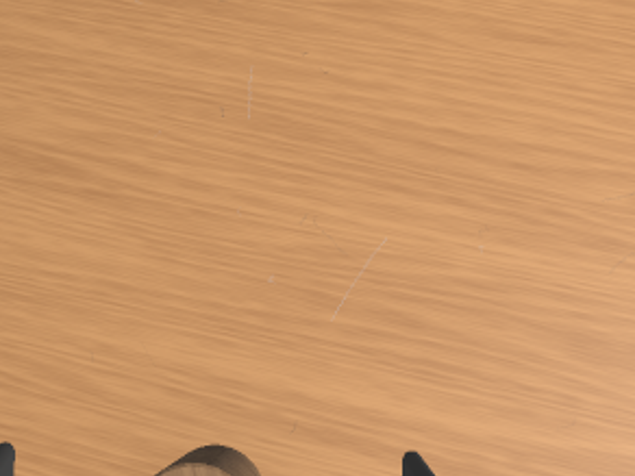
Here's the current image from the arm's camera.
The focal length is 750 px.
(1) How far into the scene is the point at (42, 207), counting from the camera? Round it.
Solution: About 23 centimetres.
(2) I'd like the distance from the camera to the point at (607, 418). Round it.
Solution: Roughly 22 centimetres.
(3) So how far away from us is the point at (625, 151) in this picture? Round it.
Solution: Somewhere near 24 centimetres.
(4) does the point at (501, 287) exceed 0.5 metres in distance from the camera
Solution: no
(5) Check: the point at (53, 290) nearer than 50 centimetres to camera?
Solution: yes
